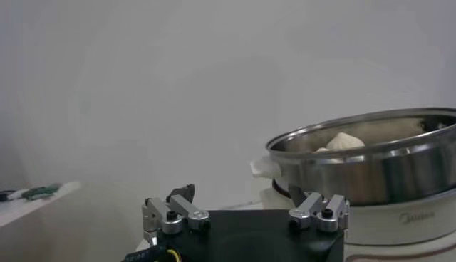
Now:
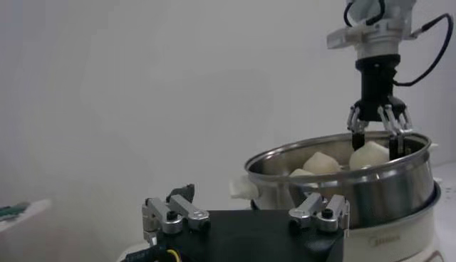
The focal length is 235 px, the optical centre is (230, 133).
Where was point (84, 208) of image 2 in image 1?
[110, 191]
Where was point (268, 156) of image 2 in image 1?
[289, 137]
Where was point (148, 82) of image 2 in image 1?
[167, 67]
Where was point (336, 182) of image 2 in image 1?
[363, 157]
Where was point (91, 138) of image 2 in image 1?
[115, 123]
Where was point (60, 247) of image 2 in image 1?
[90, 226]
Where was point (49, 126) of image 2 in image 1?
[76, 112]
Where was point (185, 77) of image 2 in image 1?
[204, 61]
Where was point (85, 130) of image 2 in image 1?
[108, 116]
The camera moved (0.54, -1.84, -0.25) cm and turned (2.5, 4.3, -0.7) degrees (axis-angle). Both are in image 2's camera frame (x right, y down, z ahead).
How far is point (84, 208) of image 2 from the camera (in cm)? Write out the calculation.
Same point in image 1: (110, 191)
Lens distortion: small
With the camera's turn undone = (110, 191) rotated by (-2.5, -4.3, 0.7) degrees = (84, 203)
Parallax in y = 203 - 208 = -5 px, too small to triangulate
Estimated depth ≈ 69.4 cm
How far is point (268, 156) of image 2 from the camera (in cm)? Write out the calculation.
Same point in image 1: (289, 137)
Lens distortion: small
With the camera's turn undone = (289, 137) rotated by (-2.5, -4.3, 0.7) degrees = (271, 148)
Parallax in y = 148 - 156 = -8 px, too small to triangulate
Estimated depth ≈ 51.6 cm
